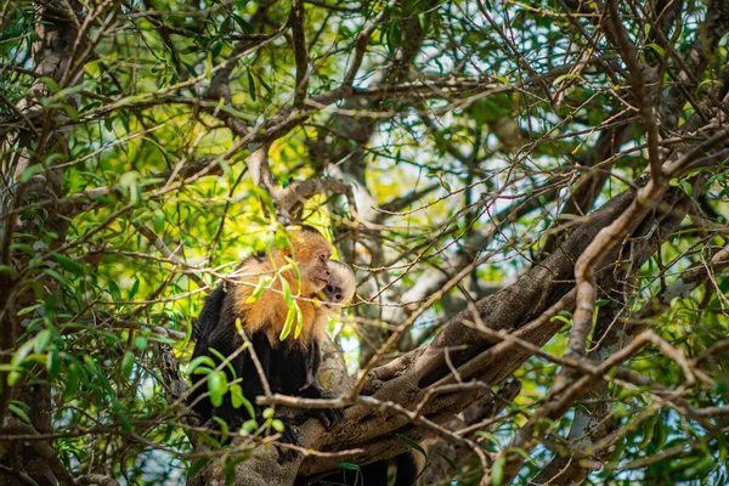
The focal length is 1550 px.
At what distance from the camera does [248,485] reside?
6.85m

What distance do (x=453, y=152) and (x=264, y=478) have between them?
5851 millimetres

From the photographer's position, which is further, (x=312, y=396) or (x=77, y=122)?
(x=312, y=396)

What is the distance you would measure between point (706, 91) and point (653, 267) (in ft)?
6.91

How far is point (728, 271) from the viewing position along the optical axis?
29.5 ft

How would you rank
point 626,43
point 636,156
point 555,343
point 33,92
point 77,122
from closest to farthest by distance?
point 626,43, point 77,122, point 33,92, point 636,156, point 555,343

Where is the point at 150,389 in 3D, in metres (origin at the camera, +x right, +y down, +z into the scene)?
(-1.74, 1.19, 12.56)

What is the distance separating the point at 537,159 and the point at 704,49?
5.28 m

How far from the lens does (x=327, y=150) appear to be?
41.2 ft

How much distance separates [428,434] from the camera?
7.89m

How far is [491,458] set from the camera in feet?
16.4

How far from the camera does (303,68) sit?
28.1 feet

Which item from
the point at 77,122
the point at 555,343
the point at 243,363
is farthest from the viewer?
the point at 555,343

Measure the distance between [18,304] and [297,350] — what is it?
92.0 inches

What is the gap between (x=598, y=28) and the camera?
22.4 ft

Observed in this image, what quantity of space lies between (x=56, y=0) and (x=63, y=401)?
2135 millimetres

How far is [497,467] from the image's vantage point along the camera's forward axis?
4.40 meters

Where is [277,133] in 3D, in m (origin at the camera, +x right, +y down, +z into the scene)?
(-0.47, -0.59, 8.37)

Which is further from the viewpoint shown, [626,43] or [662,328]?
[662,328]

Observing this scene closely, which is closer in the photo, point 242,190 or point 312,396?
point 312,396

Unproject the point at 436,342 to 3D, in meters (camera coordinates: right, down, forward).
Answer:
(0.35, 0.48, 7.48)

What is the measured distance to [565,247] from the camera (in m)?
7.42

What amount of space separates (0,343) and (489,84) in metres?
3.10
